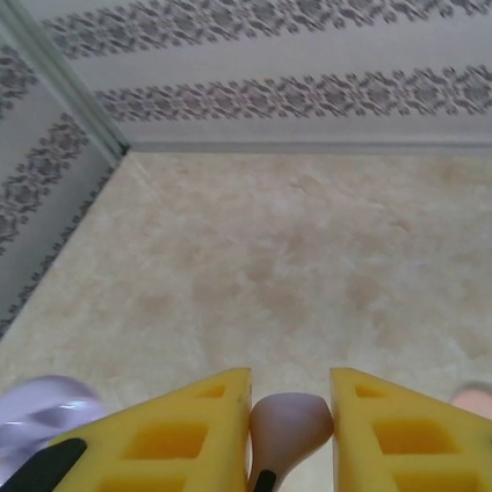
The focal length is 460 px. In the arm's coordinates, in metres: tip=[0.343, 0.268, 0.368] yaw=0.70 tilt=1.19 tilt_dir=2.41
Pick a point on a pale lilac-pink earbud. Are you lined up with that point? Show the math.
Pale lilac-pink earbud: pixel (289, 422)
Spot straight below the gripper: (292, 390)
Gap right in the picture ≈ 0.000 m
Gap up in the picture ≈ -0.008 m
Picture right, in the arm's axes = (cos(yaw), sin(yaw)) = (cos(0.70), sin(0.70)) = (0.765, 0.644)
Picture up, in the arm's axes = (-sin(yaw), cos(yaw)) = (-0.644, 0.765)
Move = gap right × picture right + gap up × picture up = 0.000 × (0.765, 0.644) + (-0.008) × (-0.644, 0.765) = (0.005, -0.006) m
Goal = tip + move = (0.343, 0.268) + (0.005, -0.006) = (0.348, 0.262) m
Distance to move = √(0.005² + (-0.006)²) = 0.008 m
Lined up (within 0.02 m)? 0.008 < 0.02, so yes
